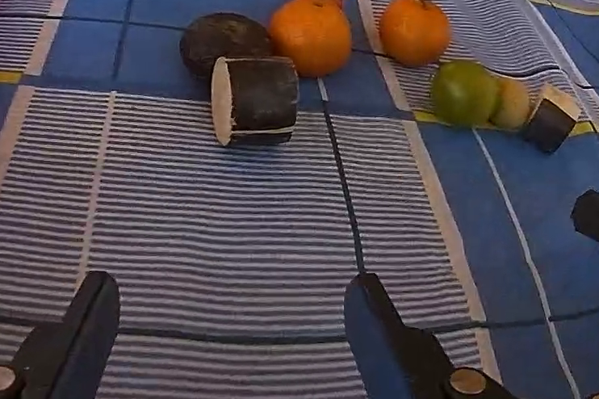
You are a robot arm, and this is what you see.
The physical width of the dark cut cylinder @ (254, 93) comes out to 3 cm.
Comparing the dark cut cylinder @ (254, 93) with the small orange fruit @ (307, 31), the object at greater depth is the small orange fruit.
